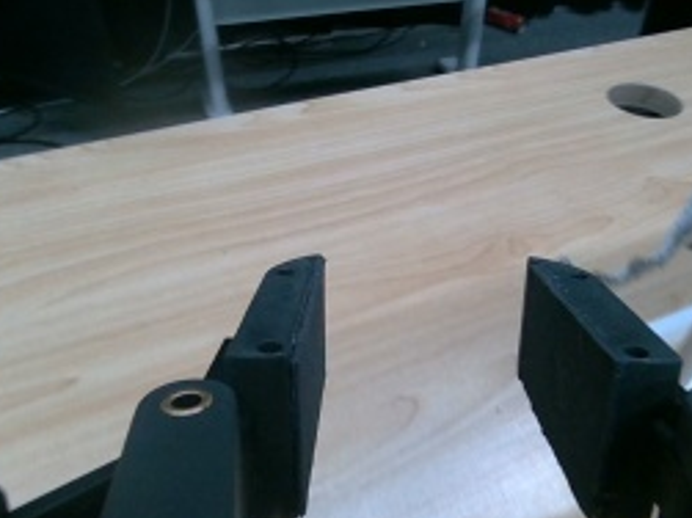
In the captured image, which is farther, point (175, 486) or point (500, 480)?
point (500, 480)

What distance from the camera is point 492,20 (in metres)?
2.15

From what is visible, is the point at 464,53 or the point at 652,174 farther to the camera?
the point at 464,53

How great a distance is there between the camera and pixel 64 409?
0.22 m

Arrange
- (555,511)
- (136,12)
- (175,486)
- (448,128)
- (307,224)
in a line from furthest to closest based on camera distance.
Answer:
(136,12)
(448,128)
(307,224)
(555,511)
(175,486)

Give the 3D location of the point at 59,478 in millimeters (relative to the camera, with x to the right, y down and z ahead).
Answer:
(-97, 75, 204)

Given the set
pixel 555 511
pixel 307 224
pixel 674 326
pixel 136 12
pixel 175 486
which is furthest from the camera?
pixel 136 12

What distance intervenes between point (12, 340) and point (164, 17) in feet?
5.46

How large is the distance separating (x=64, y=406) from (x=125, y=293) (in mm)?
59

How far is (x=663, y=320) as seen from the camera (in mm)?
250

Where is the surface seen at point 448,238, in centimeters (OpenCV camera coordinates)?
(5.1, -1.0, 29.5)

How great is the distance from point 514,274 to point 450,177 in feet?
0.26

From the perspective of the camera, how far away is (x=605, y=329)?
79mm

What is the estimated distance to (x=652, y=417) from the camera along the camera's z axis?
7.2 cm

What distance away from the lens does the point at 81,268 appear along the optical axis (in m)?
0.28

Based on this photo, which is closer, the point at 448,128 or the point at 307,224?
the point at 307,224

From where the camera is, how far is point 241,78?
180.0cm

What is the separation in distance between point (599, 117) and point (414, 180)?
144mm

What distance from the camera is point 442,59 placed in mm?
1853

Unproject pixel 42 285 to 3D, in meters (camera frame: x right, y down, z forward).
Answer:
(-0.136, 0.012, 0.272)

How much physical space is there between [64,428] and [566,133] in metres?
0.31

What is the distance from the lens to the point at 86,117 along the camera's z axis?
64.32 inches

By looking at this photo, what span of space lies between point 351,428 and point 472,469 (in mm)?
45
